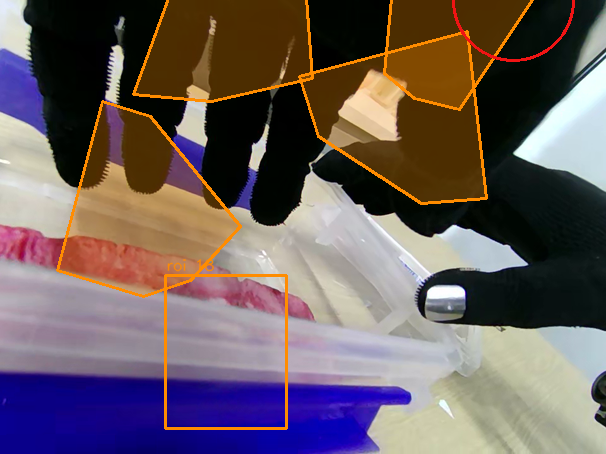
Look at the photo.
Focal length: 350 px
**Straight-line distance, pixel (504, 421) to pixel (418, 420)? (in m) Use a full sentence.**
Pixel (418, 420) lies at a distance from pixel (504, 421) of about 0.111 m.

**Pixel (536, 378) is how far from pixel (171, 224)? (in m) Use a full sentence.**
The real-world distance between pixel (171, 224) and pixel (536, 378) is approximately 0.399 m.

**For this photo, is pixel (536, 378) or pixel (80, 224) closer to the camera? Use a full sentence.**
Out of pixel (536, 378) and pixel (80, 224), closest to the camera is pixel (80, 224).

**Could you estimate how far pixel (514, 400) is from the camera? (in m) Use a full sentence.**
Pixel (514, 400) appears at a camera distance of 0.292 m.

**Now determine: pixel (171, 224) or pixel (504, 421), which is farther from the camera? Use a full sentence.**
As for pixel (171, 224) and pixel (504, 421), the farther away is pixel (504, 421).

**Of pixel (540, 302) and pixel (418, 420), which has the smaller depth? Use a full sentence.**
For pixel (540, 302) versus pixel (418, 420), closer to the camera is pixel (540, 302).

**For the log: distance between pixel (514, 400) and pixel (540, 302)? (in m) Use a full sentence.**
The straight-line distance between pixel (514, 400) and pixel (540, 302) is 0.218 m.

